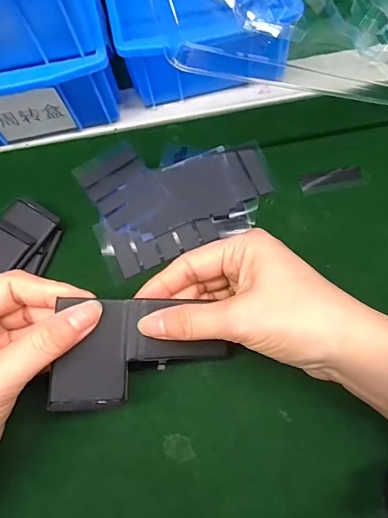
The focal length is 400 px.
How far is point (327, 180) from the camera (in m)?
0.303
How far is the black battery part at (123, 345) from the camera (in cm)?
22.2
